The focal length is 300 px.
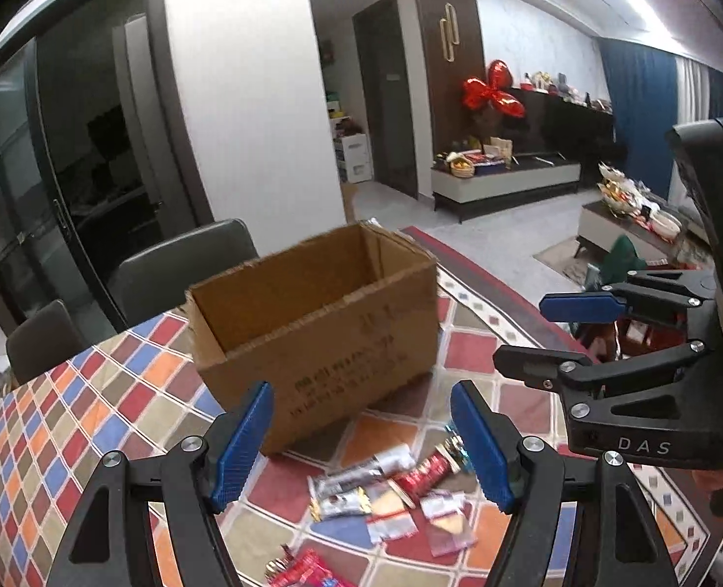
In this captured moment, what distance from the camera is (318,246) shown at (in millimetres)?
363

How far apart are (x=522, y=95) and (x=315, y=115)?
2.284 meters

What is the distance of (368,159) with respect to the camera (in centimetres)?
337.7

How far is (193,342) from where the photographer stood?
22.4cm

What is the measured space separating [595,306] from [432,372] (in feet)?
0.798

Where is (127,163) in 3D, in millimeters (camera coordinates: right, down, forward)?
(-2538, -1456, 2318)

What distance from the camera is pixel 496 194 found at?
2267 millimetres

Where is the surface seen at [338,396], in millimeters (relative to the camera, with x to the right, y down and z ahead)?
(-23, 101, 285)

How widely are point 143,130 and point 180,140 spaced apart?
1.112 feet

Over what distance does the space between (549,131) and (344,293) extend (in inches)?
133.22

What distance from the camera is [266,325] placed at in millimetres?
371

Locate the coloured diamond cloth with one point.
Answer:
(95, 404)

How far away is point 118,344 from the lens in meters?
0.477

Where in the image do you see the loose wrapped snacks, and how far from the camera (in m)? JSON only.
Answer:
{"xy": [390, 493], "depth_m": 0.236}

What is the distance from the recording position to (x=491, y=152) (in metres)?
2.222

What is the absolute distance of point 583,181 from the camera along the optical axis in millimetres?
2783

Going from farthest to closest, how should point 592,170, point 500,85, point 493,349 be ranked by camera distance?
point 592,170, point 500,85, point 493,349

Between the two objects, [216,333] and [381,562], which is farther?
[216,333]

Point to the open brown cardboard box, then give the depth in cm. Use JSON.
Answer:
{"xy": [316, 336], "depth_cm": 23.6}

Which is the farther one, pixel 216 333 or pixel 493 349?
pixel 493 349
